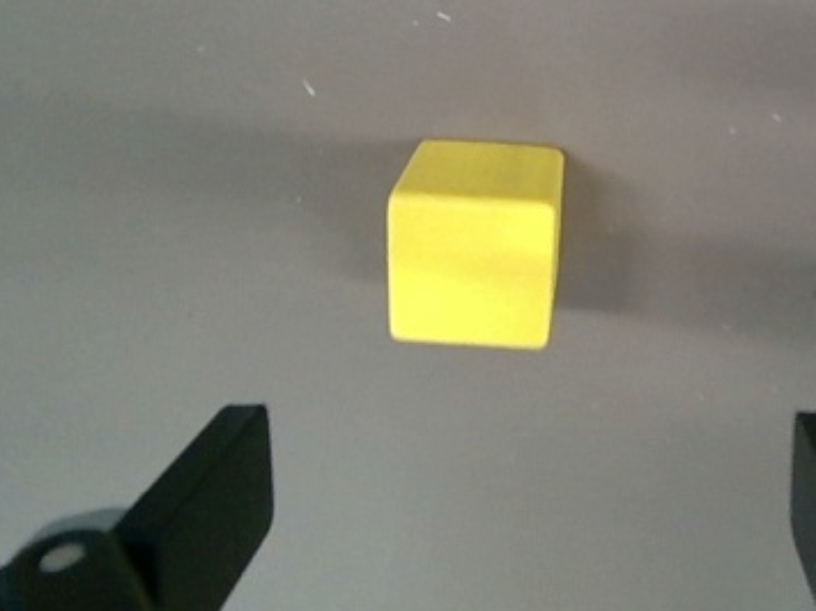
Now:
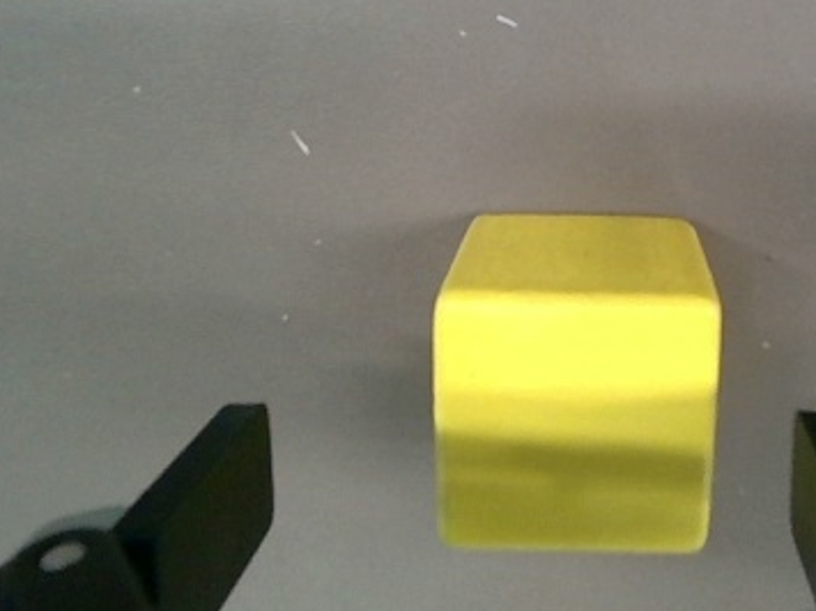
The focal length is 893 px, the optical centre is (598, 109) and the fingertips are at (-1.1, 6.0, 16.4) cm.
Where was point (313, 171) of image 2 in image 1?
[318, 106]
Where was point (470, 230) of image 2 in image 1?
[416, 151]
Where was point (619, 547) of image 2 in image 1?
[496, 343]
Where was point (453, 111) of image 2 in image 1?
[408, 71]
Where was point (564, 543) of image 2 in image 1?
[463, 338]
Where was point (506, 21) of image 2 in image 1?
[444, 17]
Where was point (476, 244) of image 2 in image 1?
[419, 161]
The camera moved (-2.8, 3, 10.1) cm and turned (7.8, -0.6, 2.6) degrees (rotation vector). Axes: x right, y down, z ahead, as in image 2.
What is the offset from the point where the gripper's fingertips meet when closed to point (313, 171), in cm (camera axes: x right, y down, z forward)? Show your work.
Same point in image 1: (318, 106)
Lens distortion: small
With the camera's turn undone = (318, 106) rotated by (-7.8, 0.6, -2.6) degrees = (328, 241)
Shift in y = 241 − 171 = 70 px
Pixels from centre = 241 − 109 = 132 px
Depth = (focal length × move down − pixels from centre × move ahead) / shift = (893 × 3 − 132 × 10.1) / 70 = (2679 − 1333.2) / 70 = 1345.8 / 70 = 19.2 cm
Right of the camera = (x − centre x) × depth / focal length = (313 − 598) × 19.2 / 893 = -6.1 cm
Down from the camera = (y − centre y) × depth / focal length = (171 − 109) × 19.2 / 893 = 1.3 cm
From the fingertips = (right, down, depth) − fingertips = (-6.1, 1.3, 19.2) − (-1.1, 6.0, 16.4) = (-5.0, -4.7, 2.8) cm
Between the fingers? no
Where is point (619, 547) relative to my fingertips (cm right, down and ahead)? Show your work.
Same point in image 1: (496, 343)
Lens distortion: small
With the camera's turn undone = (496, 343) rotated by (-7.8, 0.6, -2.6) degrees = (515, 483)
Shift in x = 515 − 619 = -104 px
Pixels from centre = 515 − 598 = -83 px
Depth = (focal length × move right − pixels from centre × move ahead) / shift = (893 × (-2.8) − (-83) × 10.1) / (-104) = (-2500.4 − (-838.3)) / (-104) = -1662.1 / (-104) = 16.0 cm
Right of the camera = (x − centre x) × depth / focal length = (619 − 598) × 16.0 / 893 = 0.4 cm
Down from the camera = (y − centre y) × depth / focal length = (547 − 109) × 16.0 / 893 = 7.8 cm
From the fingertips = (right, down, depth) − fingertips = (0.4, 7.8, 16.0) − (-1.1, 6.0, 16.4) = (1.5, 1.8, -0.4) cm
Between the fingers? no
